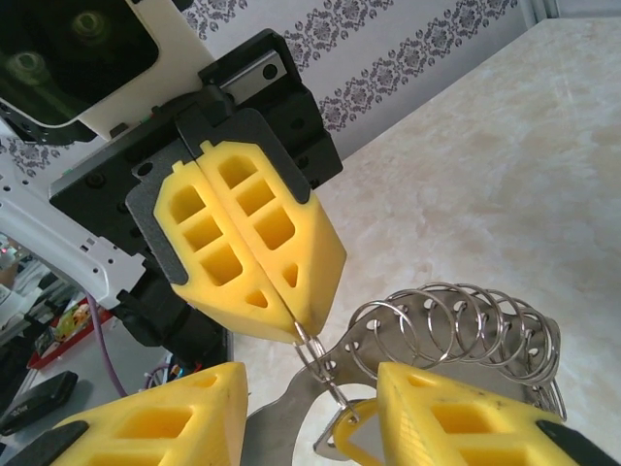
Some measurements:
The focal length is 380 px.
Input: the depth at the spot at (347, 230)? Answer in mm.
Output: The camera's distance to the spot at (347, 230) comes out to 551 millimetres.
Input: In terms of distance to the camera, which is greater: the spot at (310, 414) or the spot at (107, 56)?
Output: Looking at the spot at (310, 414) and the spot at (107, 56), the one further back is the spot at (310, 414).
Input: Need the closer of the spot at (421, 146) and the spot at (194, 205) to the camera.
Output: The nearer to the camera, of the spot at (421, 146) and the spot at (194, 205), is the spot at (194, 205).
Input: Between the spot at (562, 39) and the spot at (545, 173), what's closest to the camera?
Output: In this photo, of the spot at (562, 39) and the spot at (545, 173), the one closer to the camera is the spot at (545, 173).
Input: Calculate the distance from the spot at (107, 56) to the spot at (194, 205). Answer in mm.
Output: The spot at (107, 56) and the spot at (194, 205) are 49 millimetres apart.
